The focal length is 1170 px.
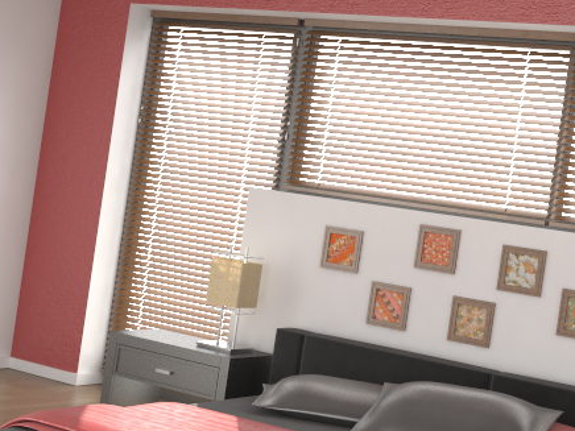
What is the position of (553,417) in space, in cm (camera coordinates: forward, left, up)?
(440, -101, -76)

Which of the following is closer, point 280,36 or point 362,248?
point 362,248

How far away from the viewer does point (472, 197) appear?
5485 mm

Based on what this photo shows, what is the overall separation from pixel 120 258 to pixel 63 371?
684 mm

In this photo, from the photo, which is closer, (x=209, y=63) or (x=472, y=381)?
(x=472, y=381)

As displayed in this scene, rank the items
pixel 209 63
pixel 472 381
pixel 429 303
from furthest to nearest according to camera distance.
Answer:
pixel 209 63
pixel 429 303
pixel 472 381

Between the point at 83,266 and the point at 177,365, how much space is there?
1.26 metres

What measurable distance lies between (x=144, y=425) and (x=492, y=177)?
2287 mm

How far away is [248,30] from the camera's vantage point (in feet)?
20.5

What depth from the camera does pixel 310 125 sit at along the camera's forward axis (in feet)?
19.8

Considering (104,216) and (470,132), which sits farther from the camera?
(104,216)

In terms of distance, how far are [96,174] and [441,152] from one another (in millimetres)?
1980

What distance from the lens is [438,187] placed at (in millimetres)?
5561

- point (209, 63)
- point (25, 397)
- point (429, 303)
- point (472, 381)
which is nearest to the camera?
point (472, 381)

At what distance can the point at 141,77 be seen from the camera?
21.5 ft

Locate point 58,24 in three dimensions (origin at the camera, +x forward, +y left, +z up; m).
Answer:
(6.65, 1.29, 1.08)

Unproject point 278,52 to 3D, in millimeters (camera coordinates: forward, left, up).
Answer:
(6074, 44, 849)

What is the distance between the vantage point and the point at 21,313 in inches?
262

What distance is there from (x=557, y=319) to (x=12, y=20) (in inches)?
131

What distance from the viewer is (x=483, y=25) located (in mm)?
5431

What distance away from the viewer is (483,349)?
5.11m

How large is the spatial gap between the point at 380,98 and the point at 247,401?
1743mm

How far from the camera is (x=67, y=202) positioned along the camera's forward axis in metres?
6.53
